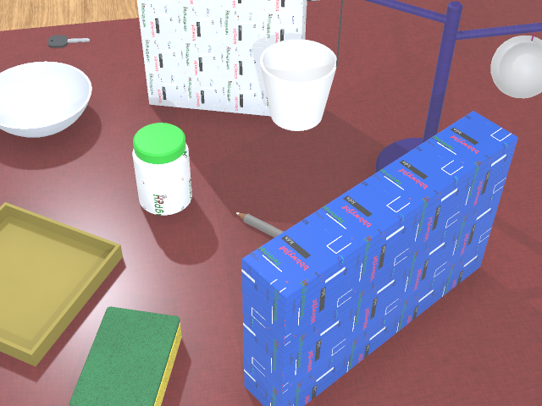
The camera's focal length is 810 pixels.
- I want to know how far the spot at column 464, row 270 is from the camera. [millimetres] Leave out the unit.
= 856
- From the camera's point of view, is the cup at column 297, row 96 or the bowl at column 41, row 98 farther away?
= bowl
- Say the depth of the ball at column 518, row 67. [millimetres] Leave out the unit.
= 838
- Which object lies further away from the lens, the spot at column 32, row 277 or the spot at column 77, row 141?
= spot at column 77, row 141
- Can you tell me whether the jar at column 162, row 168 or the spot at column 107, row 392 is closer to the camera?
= spot at column 107, row 392
